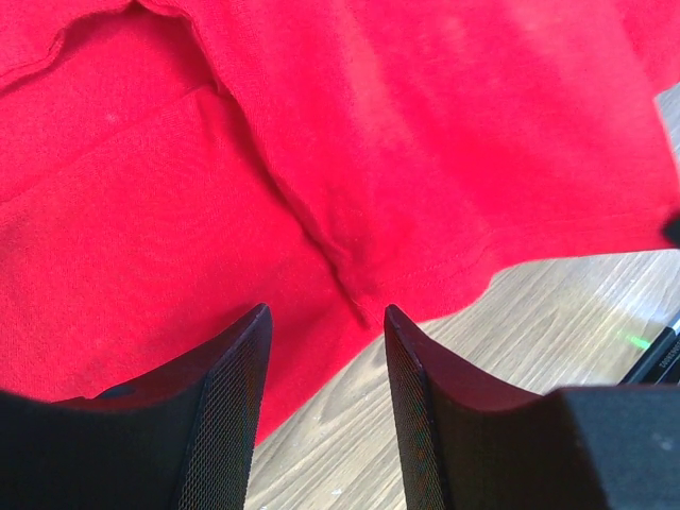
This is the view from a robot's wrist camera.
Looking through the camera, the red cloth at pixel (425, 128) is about 0.156 metres away.
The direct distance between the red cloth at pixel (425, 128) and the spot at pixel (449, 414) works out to 0.122 metres.
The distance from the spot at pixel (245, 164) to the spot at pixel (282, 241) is 0.030 metres.
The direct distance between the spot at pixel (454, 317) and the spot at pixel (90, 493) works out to 0.183 metres.
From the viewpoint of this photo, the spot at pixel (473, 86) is 0.155 metres away.
